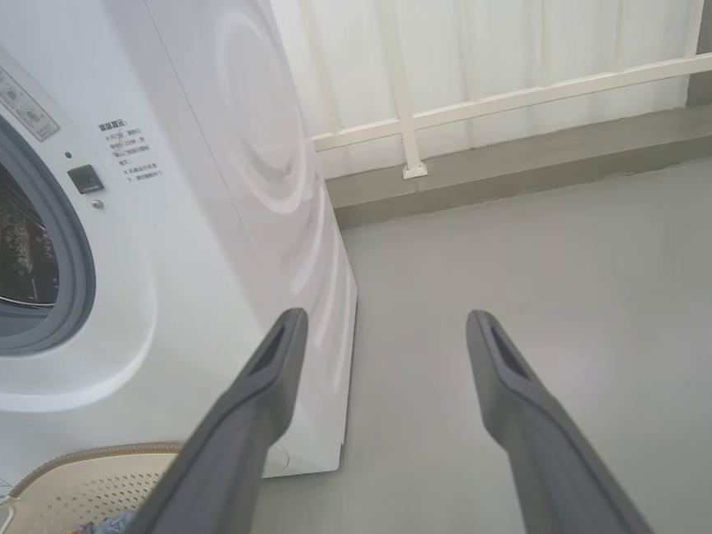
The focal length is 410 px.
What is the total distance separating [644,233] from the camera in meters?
0.852

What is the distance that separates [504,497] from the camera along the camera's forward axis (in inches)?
18.79

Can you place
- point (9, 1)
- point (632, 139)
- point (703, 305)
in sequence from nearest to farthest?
point (9, 1) < point (703, 305) < point (632, 139)

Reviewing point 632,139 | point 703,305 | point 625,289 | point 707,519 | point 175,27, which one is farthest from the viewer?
point 632,139

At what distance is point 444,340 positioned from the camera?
74.0 centimetres

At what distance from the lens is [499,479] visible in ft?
1.633

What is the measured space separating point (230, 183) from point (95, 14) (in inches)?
6.20

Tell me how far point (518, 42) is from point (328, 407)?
109.7 cm

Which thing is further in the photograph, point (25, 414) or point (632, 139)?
point (632, 139)

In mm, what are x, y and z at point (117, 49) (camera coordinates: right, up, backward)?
(-160, 146, -279)

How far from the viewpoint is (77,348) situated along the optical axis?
0.460m

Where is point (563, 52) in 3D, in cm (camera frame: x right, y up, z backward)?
(57.0, 59.5, -110.4)

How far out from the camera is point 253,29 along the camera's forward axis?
21.20 inches

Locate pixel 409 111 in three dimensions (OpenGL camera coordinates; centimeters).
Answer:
(15.4, 45.4, -118.8)

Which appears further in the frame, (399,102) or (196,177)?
(399,102)

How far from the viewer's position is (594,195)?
104.0 cm

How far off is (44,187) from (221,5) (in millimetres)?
264

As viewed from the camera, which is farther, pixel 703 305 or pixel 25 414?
pixel 703 305

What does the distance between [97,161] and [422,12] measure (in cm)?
103.7

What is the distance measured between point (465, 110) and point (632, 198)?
20.06 inches

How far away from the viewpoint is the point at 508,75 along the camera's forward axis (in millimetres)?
1153

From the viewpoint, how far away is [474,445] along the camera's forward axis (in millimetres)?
546

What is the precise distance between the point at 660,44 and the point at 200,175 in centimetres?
130.9
